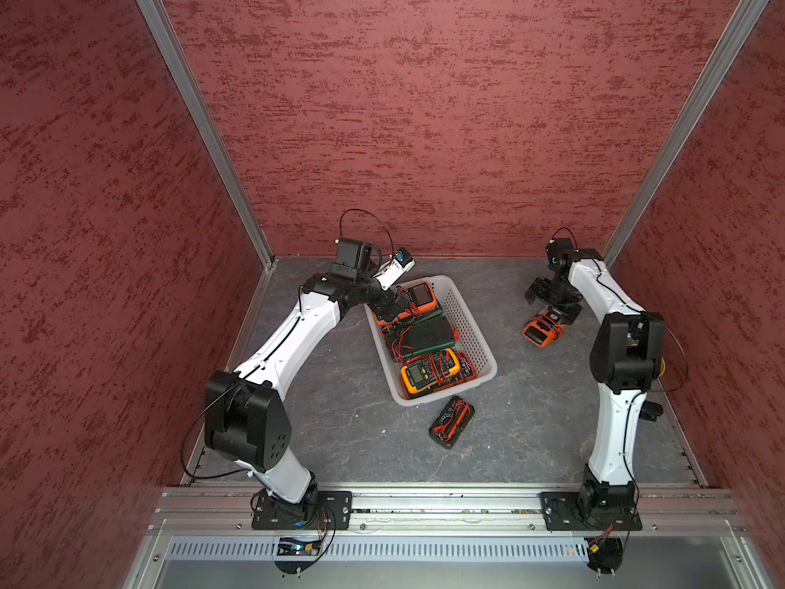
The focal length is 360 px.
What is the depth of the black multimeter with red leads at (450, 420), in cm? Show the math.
Edges: (436, 441), (465, 400)
Physical size ≈ 11.9 cm
Apparent size = √((465 − 436)² + (441 − 400)²) = 50 px
Distance from the camera = focal length × physical size / apparent size = 360 × 11.9 / 50 = 85.7 cm
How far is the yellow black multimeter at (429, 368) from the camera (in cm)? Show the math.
Edges: (402, 382), (456, 355)
Physical size ≈ 14.6 cm
Apparent size = √((456 − 402)² + (382 − 355)²) = 60 px
Distance from the camera = focal length × physical size / apparent size = 360 × 14.6 / 60 = 87.6 cm
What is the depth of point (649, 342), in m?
0.58
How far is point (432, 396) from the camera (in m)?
0.81
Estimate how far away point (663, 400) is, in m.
0.97
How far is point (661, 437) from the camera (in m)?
0.86
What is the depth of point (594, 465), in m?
0.67
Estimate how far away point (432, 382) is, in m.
0.87
